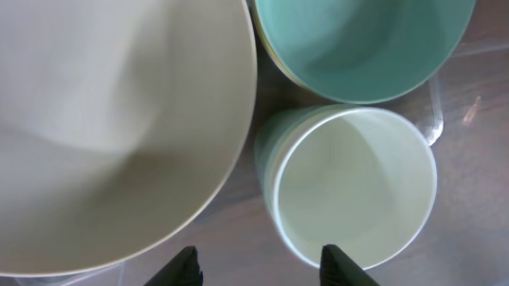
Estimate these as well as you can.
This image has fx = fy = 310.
how far to strafe and how far to raise or lower to aim at the small green bowl located at (360,37) 0.065 m to the right; 0.052 m up
How far apart sideways are the gripper tips and the cup located at (316,186), and in what direction? 0.040 m to the right
How far forward along the tool axis does the small green bowl located at (360,37) sit relative to the gripper's fingertips? 0.145 m
